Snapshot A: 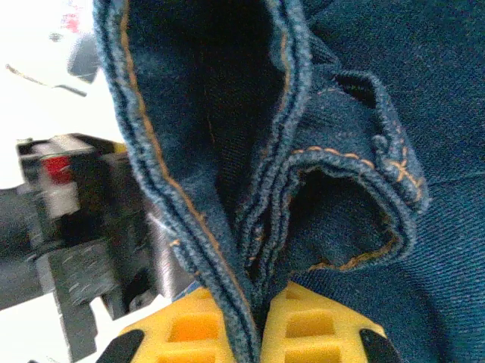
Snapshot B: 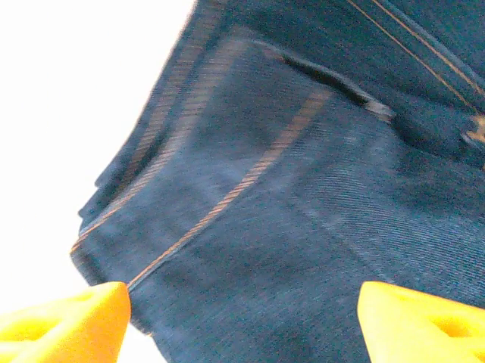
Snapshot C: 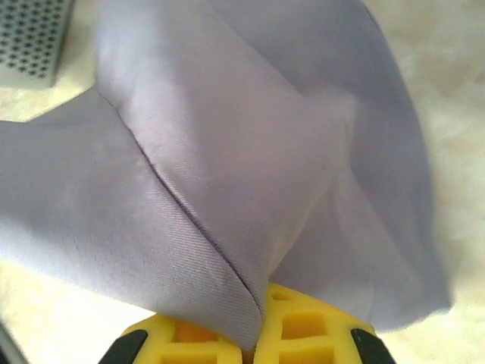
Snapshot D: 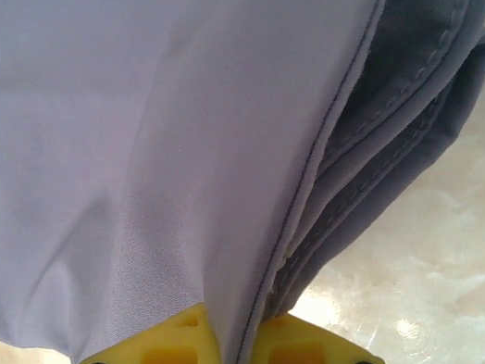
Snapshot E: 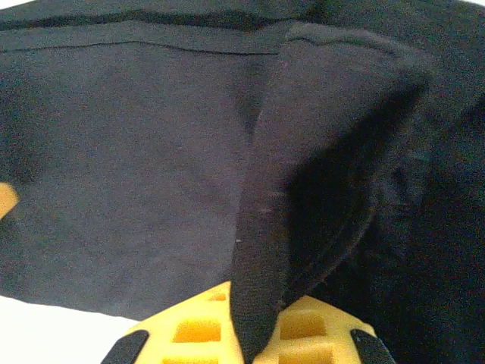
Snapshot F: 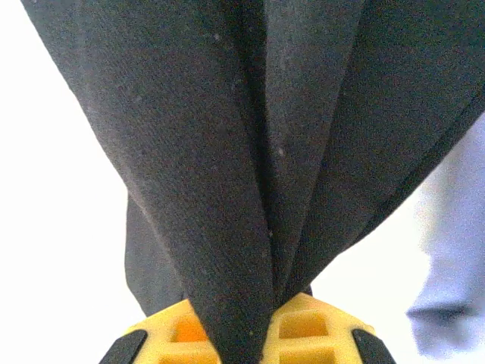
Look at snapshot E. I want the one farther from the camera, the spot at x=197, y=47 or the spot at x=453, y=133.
The spot at x=197, y=47.
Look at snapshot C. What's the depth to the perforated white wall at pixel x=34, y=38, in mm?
382 millimeters.
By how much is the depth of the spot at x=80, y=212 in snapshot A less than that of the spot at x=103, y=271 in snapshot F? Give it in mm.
153 millimeters.
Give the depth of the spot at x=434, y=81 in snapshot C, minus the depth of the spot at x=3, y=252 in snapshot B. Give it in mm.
-96 millimeters.
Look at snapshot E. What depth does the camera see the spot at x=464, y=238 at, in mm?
135 millimeters.
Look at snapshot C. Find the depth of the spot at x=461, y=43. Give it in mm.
196 millimeters.
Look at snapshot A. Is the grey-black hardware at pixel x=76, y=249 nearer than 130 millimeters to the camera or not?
Yes.
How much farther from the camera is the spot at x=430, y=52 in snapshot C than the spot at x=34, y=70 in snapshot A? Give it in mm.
107 millimeters.
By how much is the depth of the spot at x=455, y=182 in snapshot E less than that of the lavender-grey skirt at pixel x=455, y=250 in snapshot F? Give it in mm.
69 millimeters.
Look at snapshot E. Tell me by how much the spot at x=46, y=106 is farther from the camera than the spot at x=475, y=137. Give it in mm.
101 millimeters.
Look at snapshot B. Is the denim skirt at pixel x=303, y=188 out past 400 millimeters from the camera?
No.
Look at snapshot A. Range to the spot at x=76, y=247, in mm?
90 millimeters.
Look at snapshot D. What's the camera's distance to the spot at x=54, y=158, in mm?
176 millimeters.
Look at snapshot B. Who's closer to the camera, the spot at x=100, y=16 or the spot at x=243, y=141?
The spot at x=243, y=141.
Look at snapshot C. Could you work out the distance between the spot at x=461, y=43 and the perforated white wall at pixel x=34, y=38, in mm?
465 millimeters.
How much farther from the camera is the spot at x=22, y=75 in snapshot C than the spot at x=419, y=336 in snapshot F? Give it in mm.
174 millimeters.
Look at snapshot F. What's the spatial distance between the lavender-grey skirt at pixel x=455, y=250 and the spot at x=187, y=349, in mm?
214 millimeters.
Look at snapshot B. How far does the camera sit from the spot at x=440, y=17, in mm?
130 millimeters.
